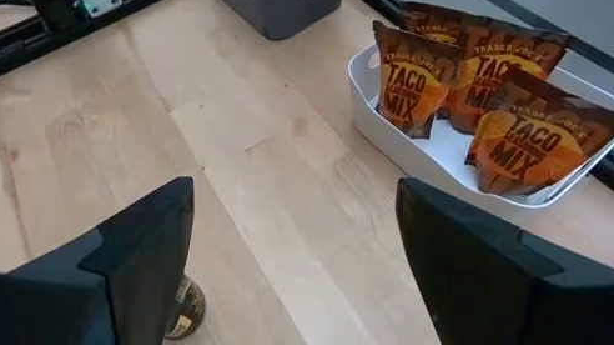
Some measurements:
Input: Would a small pan to the left move the orange-brown foil packet at pixel <502, 45> closer to the edge of the picture?
Output: yes
Input: Cutting the print down the middle and keeping only the left piece, would you still have most of the carried packet at pixel <544, 130>?
Output: no
Input: Mirror this picture across its vertical midline: is the carried packet at pixel <544, 130> now right or left of centre?
Output: left
Input: Reading the picture downward from its upper edge, which comes last, the orange-brown foil packet at pixel <502, 45> or the carried packet at pixel <544, 130>?
Output: the carried packet
Input: After a vertical cut through the gripper's center, which piece, left or right, should I keep to hold on to the orange-brown foil packet at pixel <502, 45>?
Output: right
